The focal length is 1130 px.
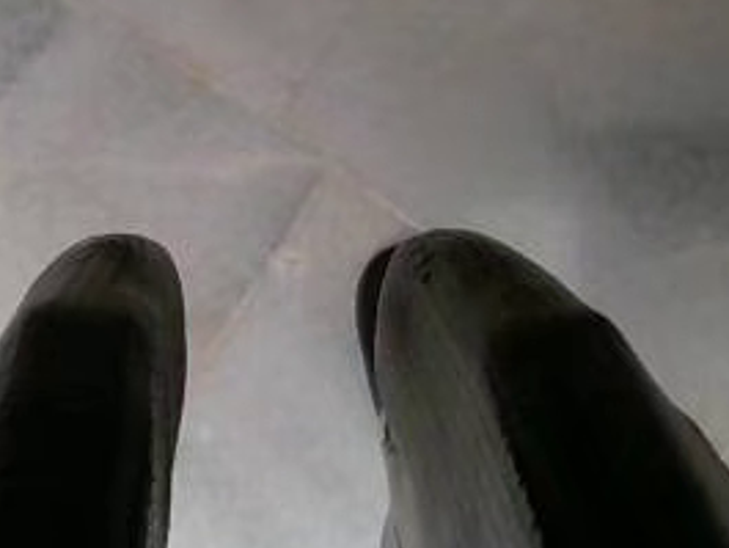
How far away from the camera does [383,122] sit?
2.164 feet

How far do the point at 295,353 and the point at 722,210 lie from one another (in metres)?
0.256

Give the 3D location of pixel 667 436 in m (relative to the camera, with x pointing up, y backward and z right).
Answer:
(-0.009, -0.070, 0.018)

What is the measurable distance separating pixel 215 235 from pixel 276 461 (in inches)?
5.41

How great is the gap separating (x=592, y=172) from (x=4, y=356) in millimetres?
610

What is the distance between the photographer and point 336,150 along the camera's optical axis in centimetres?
65.9

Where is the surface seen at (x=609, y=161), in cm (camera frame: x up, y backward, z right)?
(6.6, -66.4, 13.8)

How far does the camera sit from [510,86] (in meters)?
0.661

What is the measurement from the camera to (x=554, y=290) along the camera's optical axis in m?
0.083

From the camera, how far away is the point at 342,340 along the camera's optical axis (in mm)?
665

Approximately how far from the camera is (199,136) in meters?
0.657

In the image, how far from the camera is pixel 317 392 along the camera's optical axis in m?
0.665

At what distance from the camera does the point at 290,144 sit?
65.9 centimetres

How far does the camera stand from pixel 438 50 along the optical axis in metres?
0.658

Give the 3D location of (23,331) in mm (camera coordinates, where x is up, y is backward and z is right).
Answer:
(-4, -80, -25)
